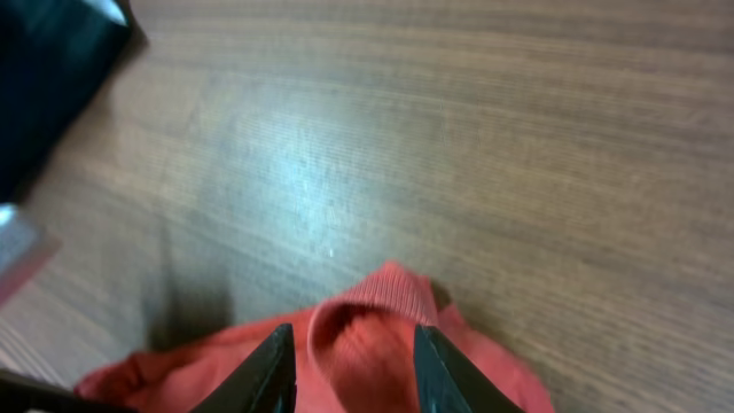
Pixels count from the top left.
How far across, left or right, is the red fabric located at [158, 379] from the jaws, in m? To be in line with the red fabric located at [158, 379], the fingertips should slide 0.107 m to the left.
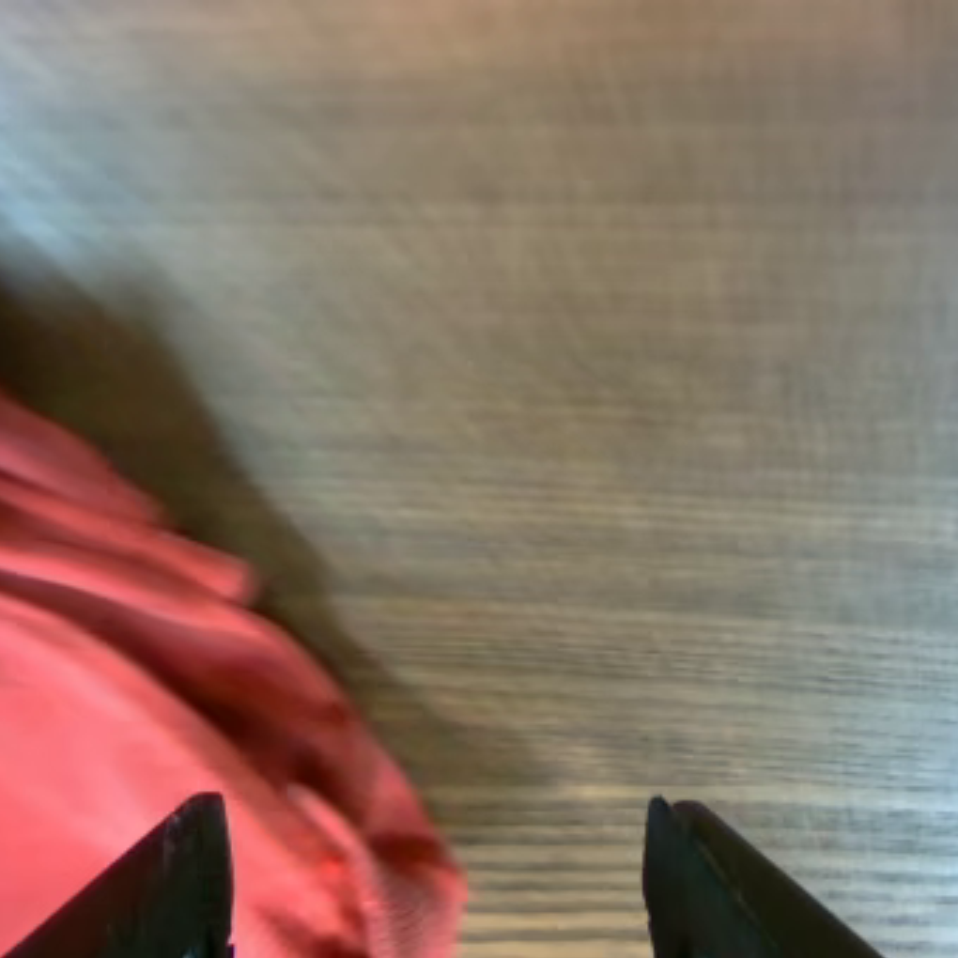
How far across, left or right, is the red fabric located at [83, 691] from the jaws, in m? To be in line with the red fabric located at [83, 691], the fingertips should slide 0.063 m to the left.
